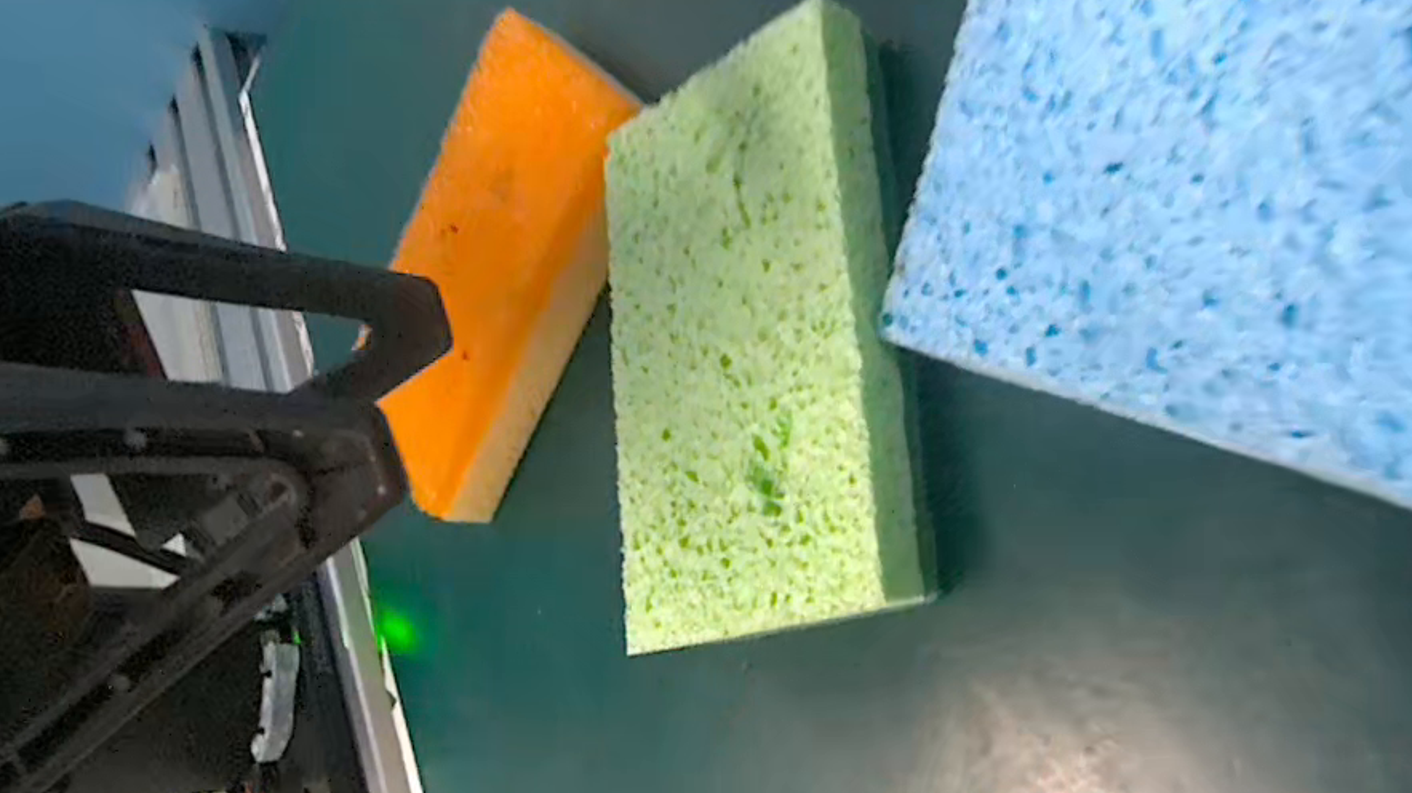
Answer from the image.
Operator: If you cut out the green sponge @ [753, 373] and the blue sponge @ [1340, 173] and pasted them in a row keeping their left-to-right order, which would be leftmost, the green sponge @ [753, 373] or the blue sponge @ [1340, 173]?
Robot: The green sponge.
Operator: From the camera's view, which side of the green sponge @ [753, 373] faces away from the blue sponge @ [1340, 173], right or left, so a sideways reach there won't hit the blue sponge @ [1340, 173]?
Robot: Left.
